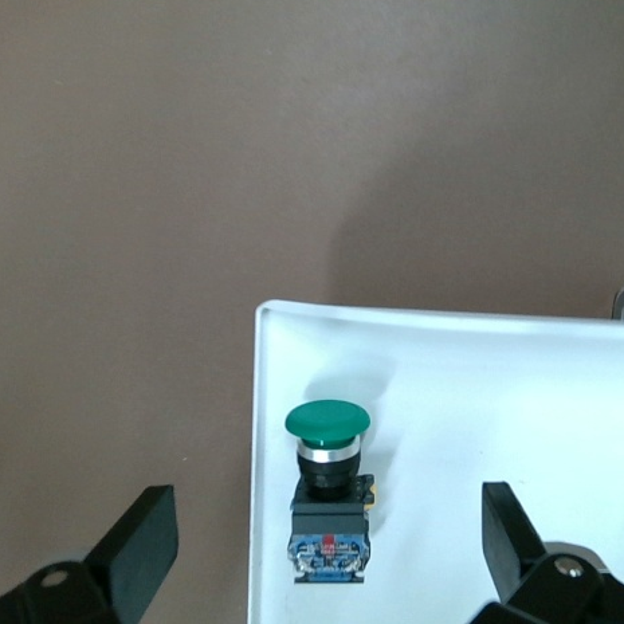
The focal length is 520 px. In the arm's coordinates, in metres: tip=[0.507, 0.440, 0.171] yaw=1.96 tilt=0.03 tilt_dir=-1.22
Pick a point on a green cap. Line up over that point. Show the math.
Green cap: pixel (325, 423)
Going straight down, the gripper lands at: (342, 420)
Offset right in the picture ≈ -0.007 m
Offset up in the picture ≈ -0.001 m
Picture right, in the arm's axes = (cos(yaw), sin(yaw)) = (cos(1.96), sin(1.96)) = (-0.379, 0.925)
Picture up, in the arm's axes = (-sin(yaw), cos(yaw)) = (-0.925, -0.379)
Move = offset right * picture right + offset up * picture up = -0.007 * (-0.379, 0.925) + (-0.001) * (-0.925, -0.379) = (0.004, -0.006) m
New position = tip + move = (0.507, 0.440) + (0.004, -0.006) = (0.511, 0.434) m
Length of the move = sqrt(0.004^2 + (-0.006)^2) = 0.007 m
Lined up before moving (within 0.02 m)? 0.007 < 0.02, so yes
